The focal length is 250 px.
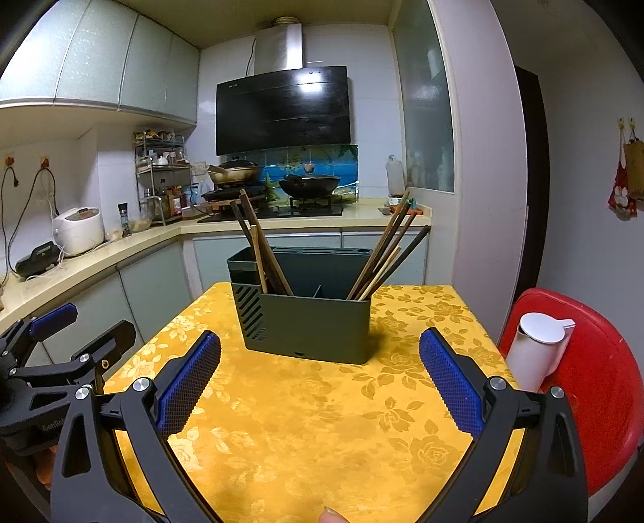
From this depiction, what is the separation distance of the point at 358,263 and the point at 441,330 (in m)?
0.23

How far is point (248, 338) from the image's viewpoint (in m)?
0.39

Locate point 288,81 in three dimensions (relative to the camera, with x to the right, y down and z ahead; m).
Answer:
(-0.190, -1.097, 1.191)

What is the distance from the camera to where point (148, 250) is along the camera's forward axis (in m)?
0.89

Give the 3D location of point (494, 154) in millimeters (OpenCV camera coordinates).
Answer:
(587, -368, 617)

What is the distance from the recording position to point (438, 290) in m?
0.57

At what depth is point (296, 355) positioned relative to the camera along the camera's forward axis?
0.38m

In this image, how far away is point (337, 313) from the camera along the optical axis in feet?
1.09

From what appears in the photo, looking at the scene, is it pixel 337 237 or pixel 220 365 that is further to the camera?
pixel 337 237

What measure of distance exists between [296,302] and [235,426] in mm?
190

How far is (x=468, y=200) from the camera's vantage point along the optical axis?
685 millimetres

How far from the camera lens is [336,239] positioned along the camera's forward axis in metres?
1.05

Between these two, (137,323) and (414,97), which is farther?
(414,97)

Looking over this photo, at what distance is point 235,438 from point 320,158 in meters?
1.52

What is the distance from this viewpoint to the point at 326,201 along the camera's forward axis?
129.9 centimetres

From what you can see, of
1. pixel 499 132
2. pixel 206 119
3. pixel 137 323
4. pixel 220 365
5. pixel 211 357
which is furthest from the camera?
pixel 206 119

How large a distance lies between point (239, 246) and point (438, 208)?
2.881 feet
